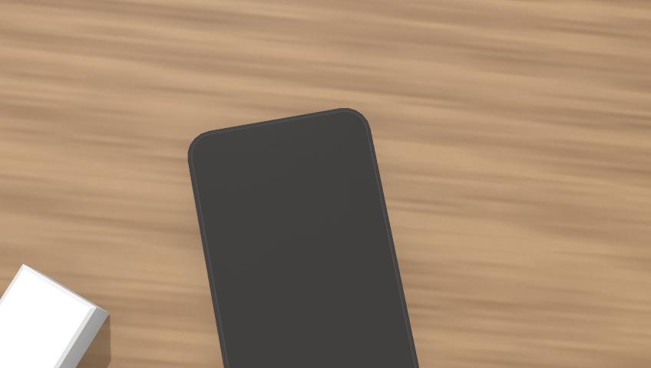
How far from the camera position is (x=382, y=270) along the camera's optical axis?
0.42m

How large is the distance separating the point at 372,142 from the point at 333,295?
0.207 feet

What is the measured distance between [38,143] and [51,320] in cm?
8.2

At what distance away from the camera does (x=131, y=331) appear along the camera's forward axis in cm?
42.0

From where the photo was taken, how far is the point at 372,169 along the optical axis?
0.43 m

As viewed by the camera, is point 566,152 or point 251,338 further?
point 566,152

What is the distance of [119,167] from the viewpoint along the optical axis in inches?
16.96

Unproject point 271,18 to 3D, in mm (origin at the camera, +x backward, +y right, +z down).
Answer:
(-445, -22, -68)

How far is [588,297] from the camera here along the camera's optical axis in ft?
1.42

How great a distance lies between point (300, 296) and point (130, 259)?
0.225 feet

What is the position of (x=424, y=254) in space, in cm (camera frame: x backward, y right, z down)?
(-43.2, 3.9, 2.8)

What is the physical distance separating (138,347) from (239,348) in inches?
1.57

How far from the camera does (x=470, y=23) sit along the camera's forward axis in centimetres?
45.0

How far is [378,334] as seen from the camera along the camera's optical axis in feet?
1.37

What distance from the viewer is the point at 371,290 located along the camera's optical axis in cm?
42.0

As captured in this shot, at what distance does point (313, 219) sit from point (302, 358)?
5.4cm

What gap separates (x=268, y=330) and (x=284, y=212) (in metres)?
0.05

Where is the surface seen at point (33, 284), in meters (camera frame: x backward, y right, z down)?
(-0.385, -0.103, 0.036)

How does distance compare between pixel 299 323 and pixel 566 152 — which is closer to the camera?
pixel 299 323

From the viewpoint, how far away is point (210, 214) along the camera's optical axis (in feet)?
1.38
